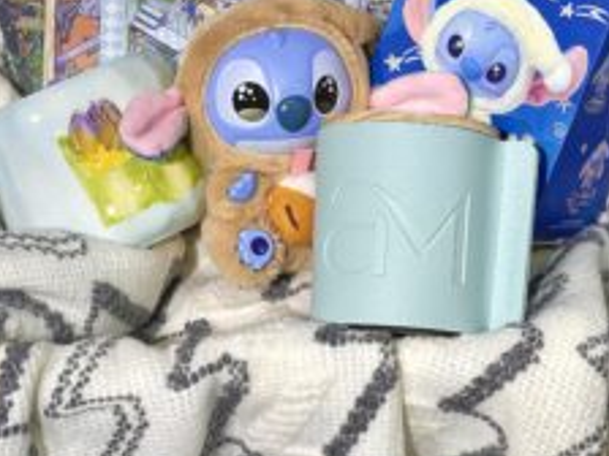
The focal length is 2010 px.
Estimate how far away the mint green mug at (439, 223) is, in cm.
94.1
